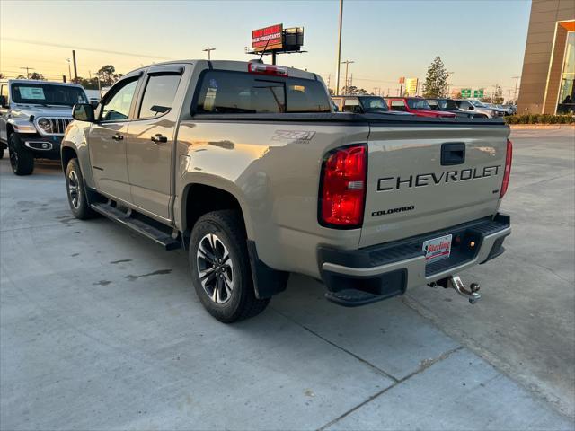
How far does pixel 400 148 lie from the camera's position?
2404 millimetres

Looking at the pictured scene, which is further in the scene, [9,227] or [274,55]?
[274,55]

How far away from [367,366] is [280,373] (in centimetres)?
56

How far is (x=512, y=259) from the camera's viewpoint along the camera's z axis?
15.5 feet

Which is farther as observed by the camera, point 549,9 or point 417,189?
point 549,9

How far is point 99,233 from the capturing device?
17.6ft

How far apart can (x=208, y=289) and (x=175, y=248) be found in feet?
1.91

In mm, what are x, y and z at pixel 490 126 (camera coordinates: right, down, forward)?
(1417, -625, 3010)

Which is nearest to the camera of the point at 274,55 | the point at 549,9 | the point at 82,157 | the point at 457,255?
the point at 457,255

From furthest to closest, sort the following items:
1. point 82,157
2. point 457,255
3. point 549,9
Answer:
point 549,9, point 82,157, point 457,255

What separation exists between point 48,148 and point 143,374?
7928mm

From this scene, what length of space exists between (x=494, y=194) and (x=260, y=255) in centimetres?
182

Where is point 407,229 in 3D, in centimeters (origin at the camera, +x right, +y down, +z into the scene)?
(73, 8, 261)

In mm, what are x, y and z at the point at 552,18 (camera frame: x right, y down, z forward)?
(18755, -13931, 30391)

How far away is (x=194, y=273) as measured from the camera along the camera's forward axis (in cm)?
346

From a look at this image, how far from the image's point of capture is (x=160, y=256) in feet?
15.1

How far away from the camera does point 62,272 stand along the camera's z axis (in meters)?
4.10

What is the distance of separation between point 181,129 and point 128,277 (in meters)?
1.57

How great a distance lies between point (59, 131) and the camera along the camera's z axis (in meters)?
9.09

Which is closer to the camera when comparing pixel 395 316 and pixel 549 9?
pixel 395 316

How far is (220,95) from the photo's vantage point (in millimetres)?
3686

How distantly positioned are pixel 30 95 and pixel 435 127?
10174mm

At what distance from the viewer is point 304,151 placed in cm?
237
